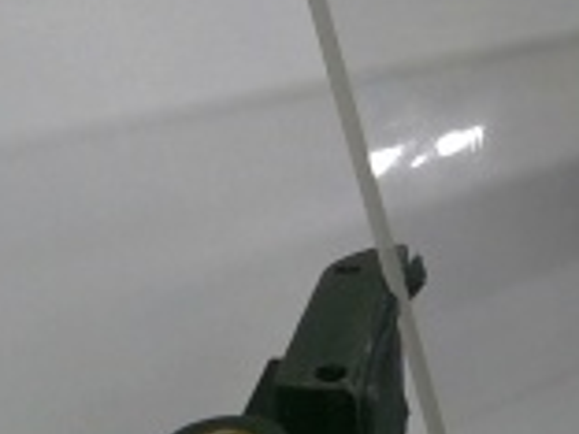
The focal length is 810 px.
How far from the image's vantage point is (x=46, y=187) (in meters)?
0.201

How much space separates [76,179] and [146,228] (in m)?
0.021

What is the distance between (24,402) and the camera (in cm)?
16.7

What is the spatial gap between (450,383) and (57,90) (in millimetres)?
128

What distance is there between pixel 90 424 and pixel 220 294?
0.039 metres

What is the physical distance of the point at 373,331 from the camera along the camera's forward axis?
3.35 inches

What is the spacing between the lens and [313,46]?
24.5cm

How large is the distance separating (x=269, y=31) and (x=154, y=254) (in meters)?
0.088

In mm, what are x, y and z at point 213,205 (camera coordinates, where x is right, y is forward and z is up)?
(-17, 202, 2)

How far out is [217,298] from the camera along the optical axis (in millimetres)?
186

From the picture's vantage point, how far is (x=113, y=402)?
0.168 meters

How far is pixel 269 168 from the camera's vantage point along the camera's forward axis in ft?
0.697

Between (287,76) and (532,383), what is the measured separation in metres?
0.118

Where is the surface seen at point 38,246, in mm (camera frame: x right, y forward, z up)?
(-53, 191, -7)

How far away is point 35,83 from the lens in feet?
0.731

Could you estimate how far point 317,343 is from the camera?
83mm

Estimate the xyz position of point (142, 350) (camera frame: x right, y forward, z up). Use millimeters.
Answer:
(-29, 176, -28)
